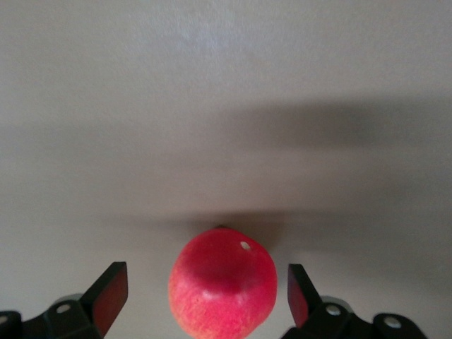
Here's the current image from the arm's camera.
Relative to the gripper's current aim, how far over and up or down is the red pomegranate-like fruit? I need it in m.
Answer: Right by 0.008 m, down by 0.015 m.
